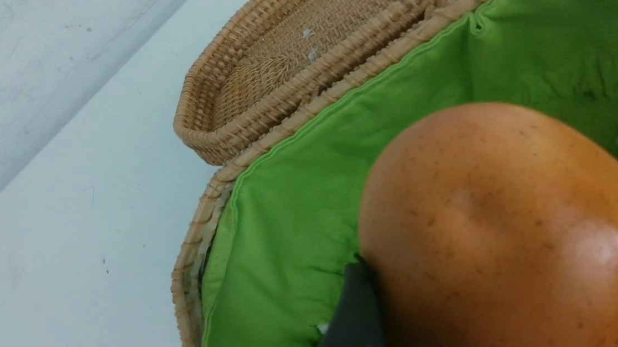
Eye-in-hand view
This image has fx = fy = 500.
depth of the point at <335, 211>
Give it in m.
about 0.260 metres
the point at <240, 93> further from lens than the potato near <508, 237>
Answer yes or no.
yes
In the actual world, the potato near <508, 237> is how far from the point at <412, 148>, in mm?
about 27 millimetres
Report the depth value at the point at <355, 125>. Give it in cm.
about 23.2 centimetres
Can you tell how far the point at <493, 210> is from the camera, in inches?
about 3.6 inches
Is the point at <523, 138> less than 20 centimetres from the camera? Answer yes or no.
yes
